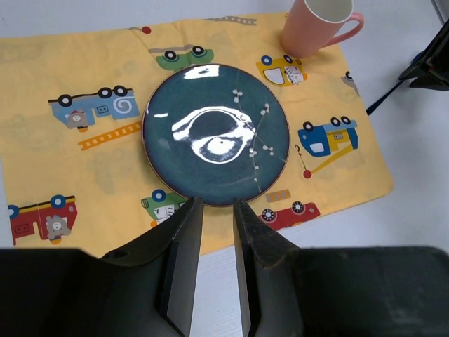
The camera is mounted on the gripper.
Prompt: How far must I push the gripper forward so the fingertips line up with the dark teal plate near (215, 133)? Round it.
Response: The dark teal plate near (215, 133) lies ahead of the gripper tips, along the gripper axis, by 22 centimeters.

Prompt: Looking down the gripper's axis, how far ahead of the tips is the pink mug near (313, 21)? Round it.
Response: Along the tool axis, the pink mug near (313, 21) sits beyond the tool tip by 33 centimeters.

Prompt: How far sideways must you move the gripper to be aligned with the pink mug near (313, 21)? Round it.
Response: Laterally, the pink mug near (313, 21) lies away from the gripper tips by 13 centimeters right.

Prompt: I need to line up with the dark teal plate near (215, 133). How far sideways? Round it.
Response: The sideways correction needed to align the end effector with the dark teal plate near (215, 133) is 1 centimeter left.

